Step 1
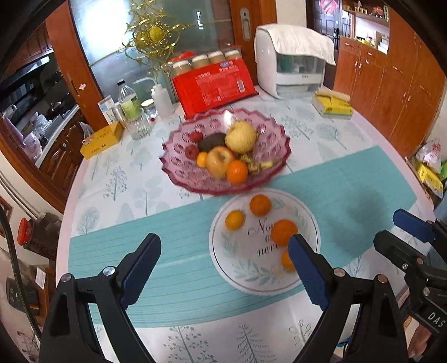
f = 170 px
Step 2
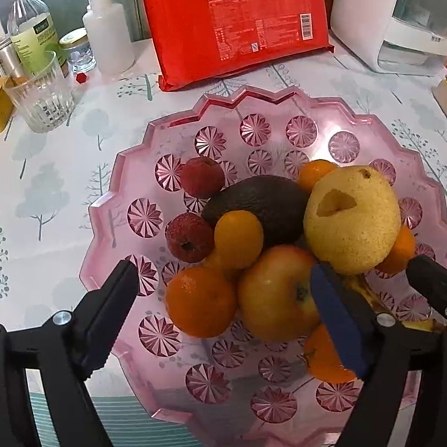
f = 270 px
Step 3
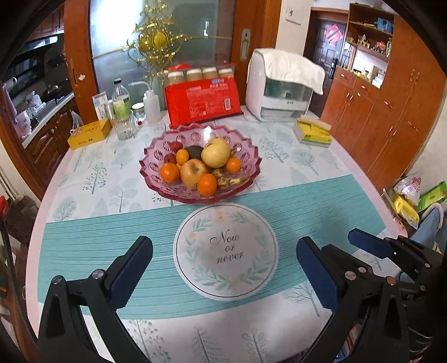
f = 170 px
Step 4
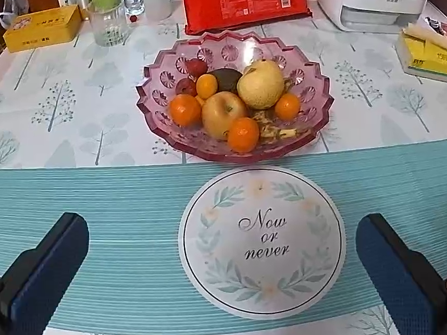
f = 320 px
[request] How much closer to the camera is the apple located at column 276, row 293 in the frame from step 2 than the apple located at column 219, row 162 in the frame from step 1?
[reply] 18.6 cm.
